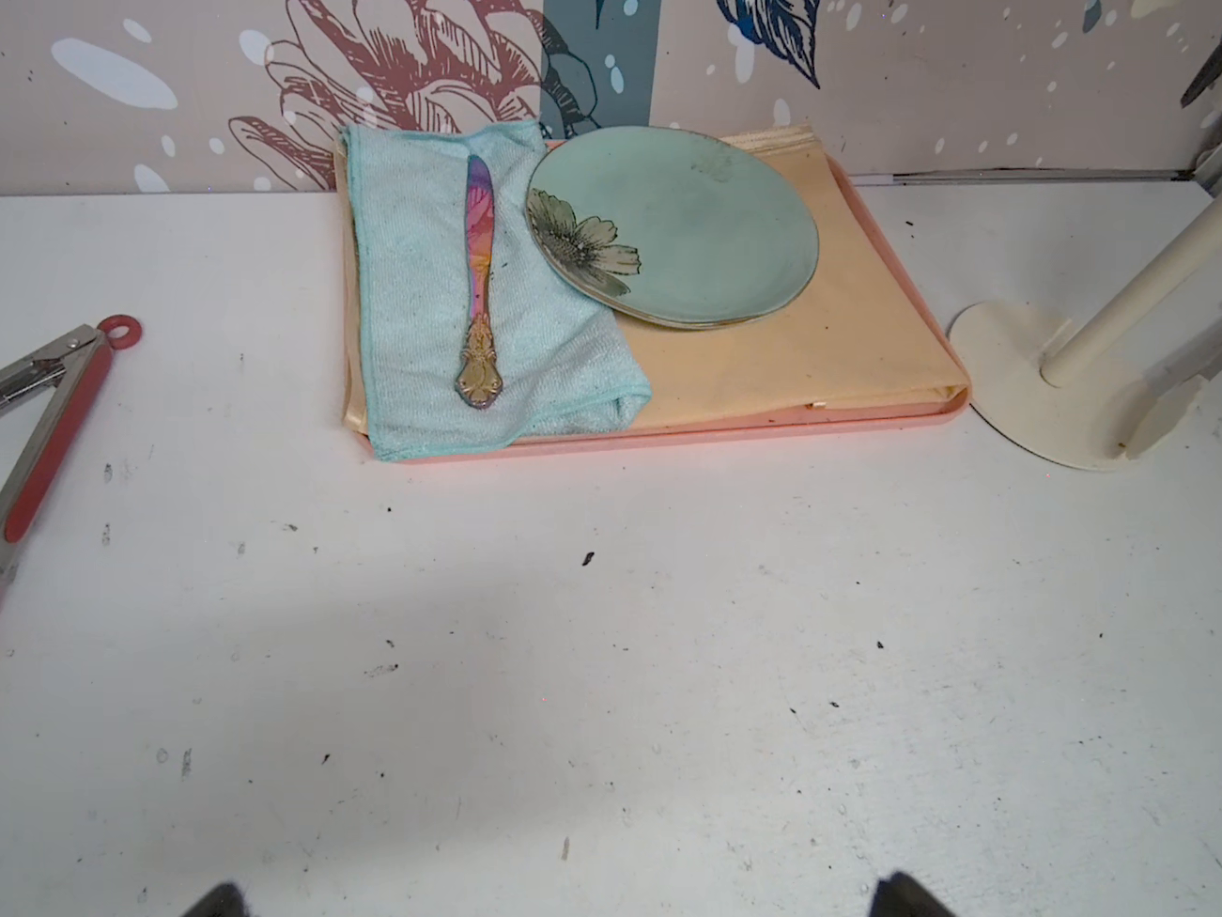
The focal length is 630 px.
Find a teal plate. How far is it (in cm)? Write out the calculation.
Position in the image: (670, 225)
Endpoints: (530, 179), (812, 273)
Apparent span = sqrt((812 - 530)^2 + (273 - 179)^2) = 297 px
Real span ≈ 19.7 cm
Depth = focal length * real span / apparent span = 630 * 19.7 / 297 = 41.8 cm
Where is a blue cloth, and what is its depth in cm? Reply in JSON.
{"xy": [576, 385], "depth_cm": 32.8}
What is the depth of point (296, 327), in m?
0.380
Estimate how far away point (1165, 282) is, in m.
0.351
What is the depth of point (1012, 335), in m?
0.438
